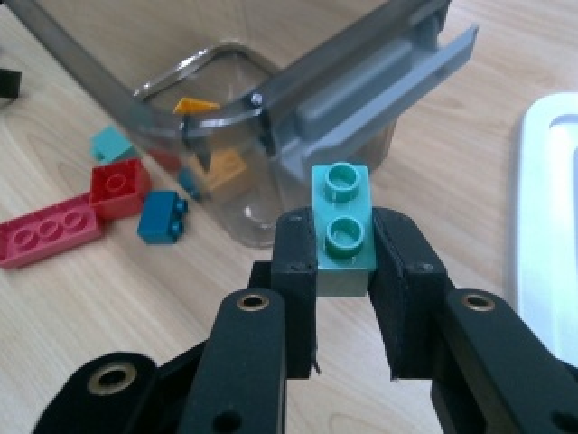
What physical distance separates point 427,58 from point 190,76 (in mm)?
229

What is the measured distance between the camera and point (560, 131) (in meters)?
0.25

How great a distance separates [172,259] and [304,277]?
0.624ft

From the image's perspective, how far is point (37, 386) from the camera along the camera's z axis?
219 mm

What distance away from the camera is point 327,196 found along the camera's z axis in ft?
0.34

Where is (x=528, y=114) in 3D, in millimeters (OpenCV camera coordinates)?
(162, -69, 256)

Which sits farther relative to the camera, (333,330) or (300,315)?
(333,330)

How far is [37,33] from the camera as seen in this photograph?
16.3cm

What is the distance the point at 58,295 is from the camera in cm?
24.6

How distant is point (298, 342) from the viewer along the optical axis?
0.08m

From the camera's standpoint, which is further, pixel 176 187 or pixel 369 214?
pixel 176 187

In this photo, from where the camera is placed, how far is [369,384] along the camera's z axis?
19.6 cm

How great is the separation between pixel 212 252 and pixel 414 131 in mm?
163

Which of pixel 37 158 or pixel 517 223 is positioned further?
pixel 37 158

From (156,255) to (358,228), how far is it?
0.619 ft

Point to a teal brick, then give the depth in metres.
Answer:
(344, 232), 0.096 metres

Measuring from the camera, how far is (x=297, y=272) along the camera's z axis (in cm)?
7.4

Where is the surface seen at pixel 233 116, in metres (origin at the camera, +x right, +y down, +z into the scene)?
(-0.017, -0.031, 0.124)
